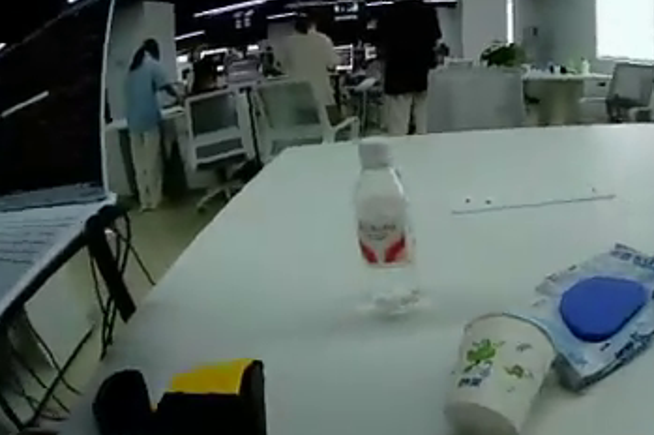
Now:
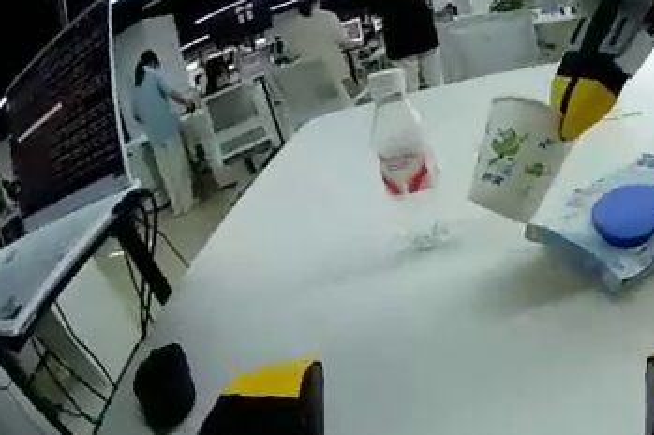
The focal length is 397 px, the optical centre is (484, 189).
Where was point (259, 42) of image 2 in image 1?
[251, 48]
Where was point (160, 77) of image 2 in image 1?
[149, 66]
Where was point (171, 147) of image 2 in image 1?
[148, 140]
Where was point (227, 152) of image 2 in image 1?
[202, 157]
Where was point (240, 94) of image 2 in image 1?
[224, 101]
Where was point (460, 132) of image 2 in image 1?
[437, 190]
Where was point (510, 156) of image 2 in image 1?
moved
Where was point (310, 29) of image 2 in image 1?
[303, 47]
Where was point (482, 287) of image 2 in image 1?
[447, 365]
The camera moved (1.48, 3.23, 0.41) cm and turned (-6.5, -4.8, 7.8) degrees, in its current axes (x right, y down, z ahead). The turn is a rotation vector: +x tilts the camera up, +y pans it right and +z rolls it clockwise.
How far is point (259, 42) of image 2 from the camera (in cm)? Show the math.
Same point in image 1: (251, 48)
Lens distortion: too large to triangulate
Estimated depth ~ 297.2 cm
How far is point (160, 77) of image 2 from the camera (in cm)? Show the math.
Same point in image 1: (149, 66)
Lens distortion: too large to triangulate
Estimated depth ~ 248.8 cm
